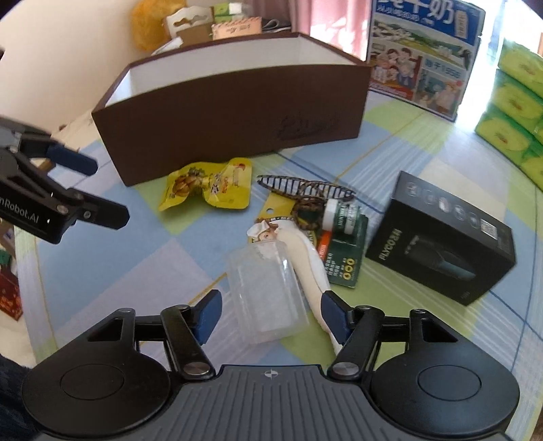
- Now determine: the spot at (131, 266) or the spot at (328, 101), which is farther from the camera?
- The spot at (328, 101).
- For this image, is the spot at (280, 128) less than 73 cm away from the camera?
- Yep.
- At what distance from the camera does the spot at (96, 101) appear?
- 121 cm.
- Depth reading at the spot at (363, 194)?
- 28 cm.
- depth from camera for the spot at (317, 30)
- 119 cm.
- how far is the spot at (96, 101) from the spot at (363, 194) in real life
- 178 cm.
- how far away is the spot at (464, 141) from the spot at (280, 128)
- 37 cm.
- How much distance separates the camera from the spot at (464, 141)?
- 36 cm.
